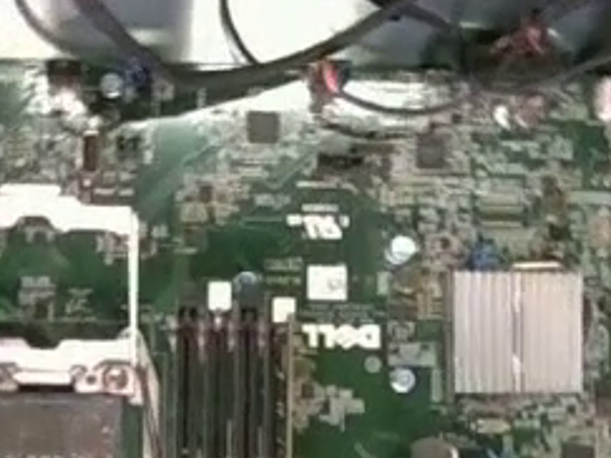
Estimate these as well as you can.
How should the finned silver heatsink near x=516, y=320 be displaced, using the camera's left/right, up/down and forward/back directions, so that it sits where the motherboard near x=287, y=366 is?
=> left by 7.7 centimetres, then down by 1.5 centimetres, then forward by 0.2 centimetres
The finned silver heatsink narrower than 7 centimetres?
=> yes
